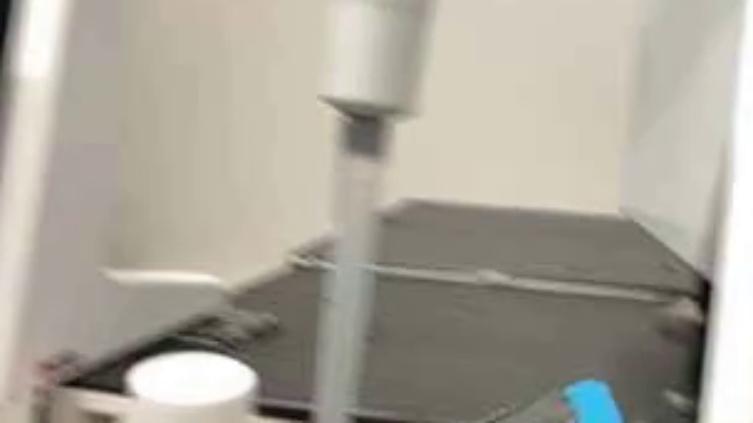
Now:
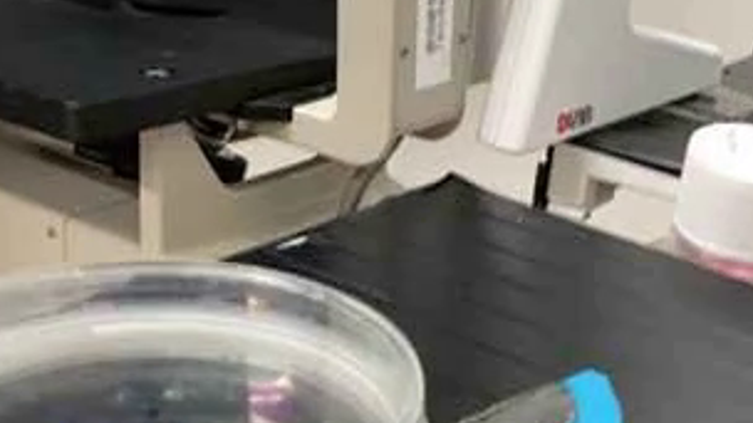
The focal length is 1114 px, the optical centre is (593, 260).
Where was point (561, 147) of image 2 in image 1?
[54, 389]
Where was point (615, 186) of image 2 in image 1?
[108, 415]
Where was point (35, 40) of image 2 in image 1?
out of view
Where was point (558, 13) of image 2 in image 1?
[23, 279]
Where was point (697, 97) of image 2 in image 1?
[209, 321]
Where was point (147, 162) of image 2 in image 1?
out of view
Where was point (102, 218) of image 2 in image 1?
out of view
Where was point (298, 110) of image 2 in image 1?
out of view
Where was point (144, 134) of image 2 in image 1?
out of view
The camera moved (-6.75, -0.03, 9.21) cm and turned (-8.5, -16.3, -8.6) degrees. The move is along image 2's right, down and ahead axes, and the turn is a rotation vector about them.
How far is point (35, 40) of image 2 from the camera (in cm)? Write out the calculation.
Same point in image 1: out of view, so can't triangulate
Depth by eye ~ 37.8 cm
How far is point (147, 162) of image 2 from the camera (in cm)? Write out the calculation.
Same point in image 1: out of view, so can't triangulate
Depth by eye ~ 34.9 cm
